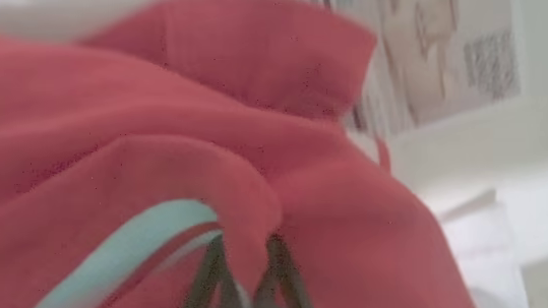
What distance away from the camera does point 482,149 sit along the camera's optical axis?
177 mm

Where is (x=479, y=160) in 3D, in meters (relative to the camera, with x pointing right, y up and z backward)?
(0.072, -0.002, -0.179)

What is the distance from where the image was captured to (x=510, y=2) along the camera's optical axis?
0.520ft

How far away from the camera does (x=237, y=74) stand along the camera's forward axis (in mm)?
146

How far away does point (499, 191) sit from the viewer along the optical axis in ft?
0.60

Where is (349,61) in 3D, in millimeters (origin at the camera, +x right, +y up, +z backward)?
(22, 27, -150)

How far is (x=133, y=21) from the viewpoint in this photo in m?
0.15

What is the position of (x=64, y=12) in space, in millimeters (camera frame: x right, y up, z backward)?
(-66, 45, -159)

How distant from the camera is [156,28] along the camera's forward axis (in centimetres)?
15.0

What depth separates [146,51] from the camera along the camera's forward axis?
15.0 centimetres

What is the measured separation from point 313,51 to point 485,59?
0.06 metres

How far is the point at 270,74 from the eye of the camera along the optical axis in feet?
0.48

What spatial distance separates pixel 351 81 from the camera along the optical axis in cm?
15.0
